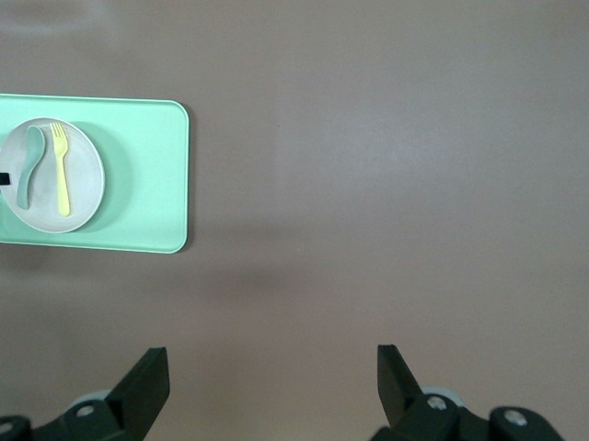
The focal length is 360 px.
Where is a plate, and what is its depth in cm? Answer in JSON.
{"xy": [85, 170], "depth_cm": 63.2}
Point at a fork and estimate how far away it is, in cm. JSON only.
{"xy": [60, 140], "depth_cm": 62.2}
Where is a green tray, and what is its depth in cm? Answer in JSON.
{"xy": [138, 135], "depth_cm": 62.0}
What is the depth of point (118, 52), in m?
0.608
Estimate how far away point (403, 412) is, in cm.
11.2
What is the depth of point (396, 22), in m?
0.573
